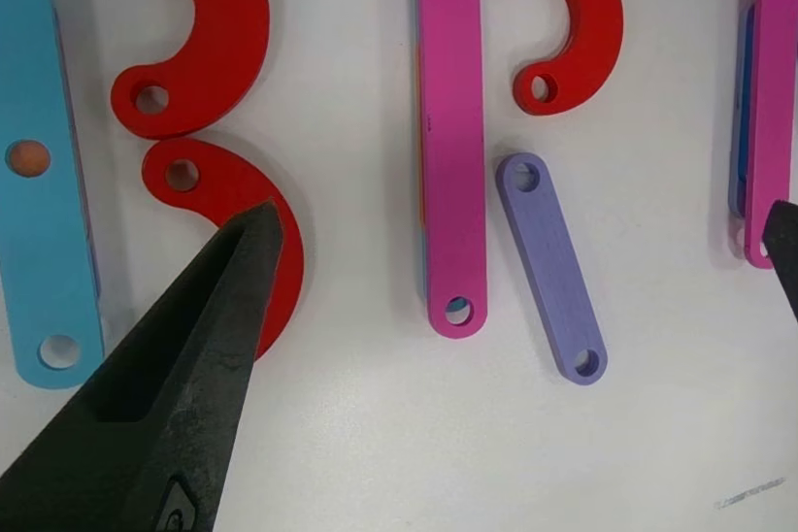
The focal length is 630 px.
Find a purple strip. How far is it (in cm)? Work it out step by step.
Position in the image: (550, 267)
Endpoints: (514, 154), (589, 384)
Span in the image = √((589 − 514)² + (384 − 154)²) = 242 px
Real span ≈ 8.8 cm
Depth = focal length × real span ÷ span in the image = 630 × 8.8 ÷ 242 = 22.9 cm
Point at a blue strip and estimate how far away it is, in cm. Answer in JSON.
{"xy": [24, 146], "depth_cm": 15.9}
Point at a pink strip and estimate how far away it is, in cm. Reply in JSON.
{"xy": [450, 125], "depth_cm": 19.9}
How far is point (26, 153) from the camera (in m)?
0.159
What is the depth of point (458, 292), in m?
0.204
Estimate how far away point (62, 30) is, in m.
0.168
